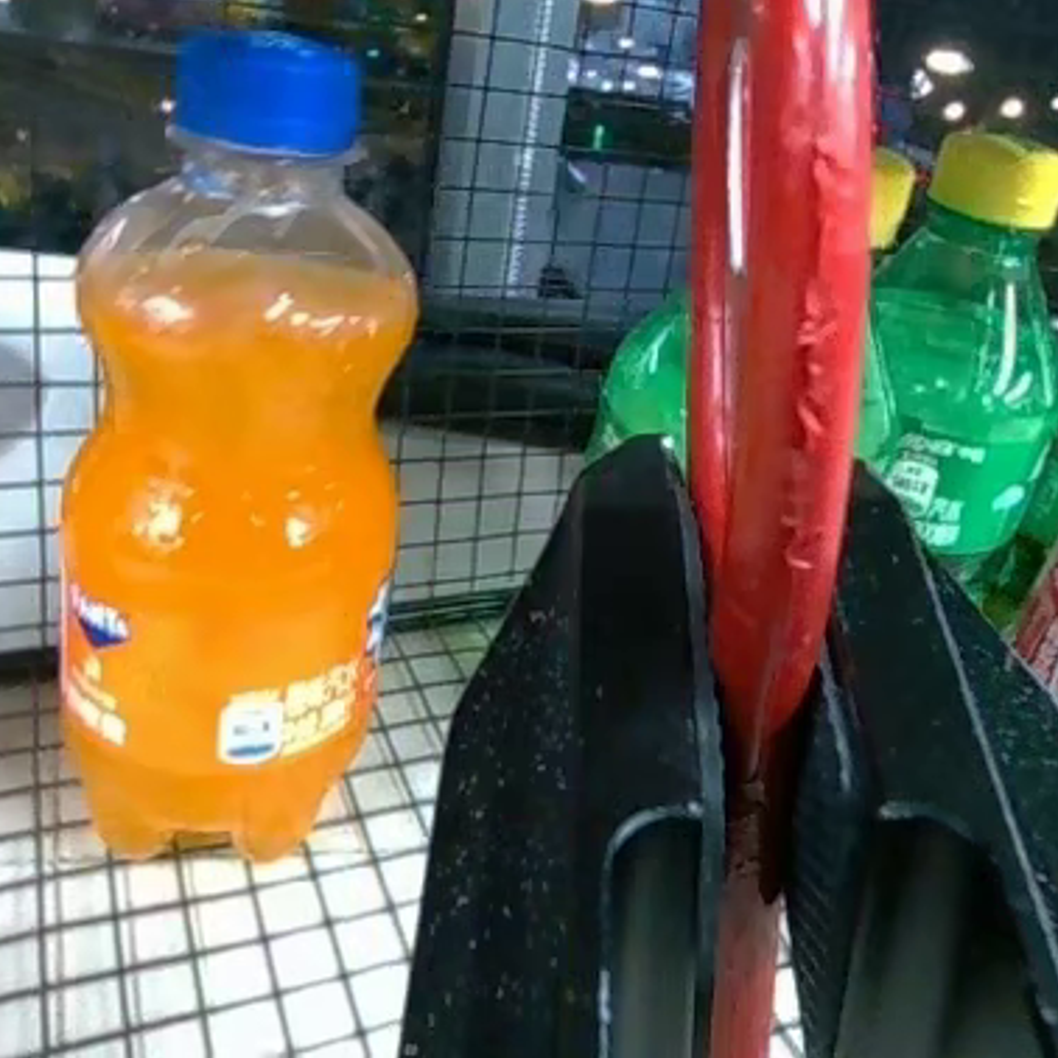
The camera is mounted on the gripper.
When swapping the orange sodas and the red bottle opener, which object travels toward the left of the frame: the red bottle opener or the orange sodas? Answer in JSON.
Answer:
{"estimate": "the red bottle opener"}
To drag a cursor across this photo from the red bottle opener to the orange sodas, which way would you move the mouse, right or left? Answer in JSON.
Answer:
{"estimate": "left"}
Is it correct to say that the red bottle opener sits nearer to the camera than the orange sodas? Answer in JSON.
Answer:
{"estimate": "yes"}
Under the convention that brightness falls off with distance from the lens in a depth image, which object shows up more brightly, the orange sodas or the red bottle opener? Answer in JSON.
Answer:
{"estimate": "the red bottle opener"}
